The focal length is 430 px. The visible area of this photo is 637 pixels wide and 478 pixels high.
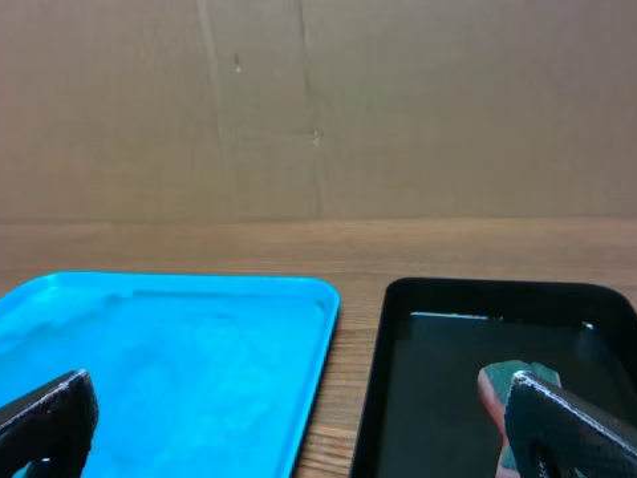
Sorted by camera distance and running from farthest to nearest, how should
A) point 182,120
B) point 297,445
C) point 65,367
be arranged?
point 182,120 → point 65,367 → point 297,445

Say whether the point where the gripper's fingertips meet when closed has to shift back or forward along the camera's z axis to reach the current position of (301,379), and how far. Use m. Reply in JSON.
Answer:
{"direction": "forward", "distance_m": 0.261}

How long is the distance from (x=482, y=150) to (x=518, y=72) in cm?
10.0

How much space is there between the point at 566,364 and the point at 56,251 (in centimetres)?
68.9

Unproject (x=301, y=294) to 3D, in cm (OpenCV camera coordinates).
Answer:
(-1.8, 6.0, 46.7)

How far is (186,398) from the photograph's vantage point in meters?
0.35

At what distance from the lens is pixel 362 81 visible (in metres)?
0.57

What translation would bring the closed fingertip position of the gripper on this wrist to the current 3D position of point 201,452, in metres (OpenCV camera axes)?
(-0.078, 0.116, 0.204)

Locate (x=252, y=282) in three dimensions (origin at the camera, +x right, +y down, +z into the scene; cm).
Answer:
(-7.4, 4.8, 48.2)

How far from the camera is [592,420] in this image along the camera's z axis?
0.07 m

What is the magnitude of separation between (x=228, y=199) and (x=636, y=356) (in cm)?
54.3

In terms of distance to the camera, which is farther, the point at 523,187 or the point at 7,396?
the point at 523,187

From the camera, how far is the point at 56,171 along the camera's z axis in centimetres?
74.1

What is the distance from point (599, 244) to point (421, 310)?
0.26 metres

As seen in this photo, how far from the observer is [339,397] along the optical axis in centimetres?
33.6

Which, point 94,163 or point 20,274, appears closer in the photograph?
point 20,274

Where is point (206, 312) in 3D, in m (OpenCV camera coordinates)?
(-0.121, 0.079, 0.457)

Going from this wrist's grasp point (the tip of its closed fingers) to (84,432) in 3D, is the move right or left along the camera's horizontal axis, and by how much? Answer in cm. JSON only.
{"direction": "left", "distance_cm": 4.5}

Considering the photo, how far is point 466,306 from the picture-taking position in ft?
1.30

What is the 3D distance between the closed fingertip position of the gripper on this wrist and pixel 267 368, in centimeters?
29.0

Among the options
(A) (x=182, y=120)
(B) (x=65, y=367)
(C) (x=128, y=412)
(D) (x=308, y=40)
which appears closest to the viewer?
(C) (x=128, y=412)

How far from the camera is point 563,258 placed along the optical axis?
0.49 meters

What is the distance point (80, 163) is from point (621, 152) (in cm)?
80.3

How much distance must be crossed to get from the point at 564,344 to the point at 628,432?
331 millimetres

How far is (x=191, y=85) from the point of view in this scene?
2.033ft

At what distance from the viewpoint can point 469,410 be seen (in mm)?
307

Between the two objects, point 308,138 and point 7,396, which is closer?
point 7,396
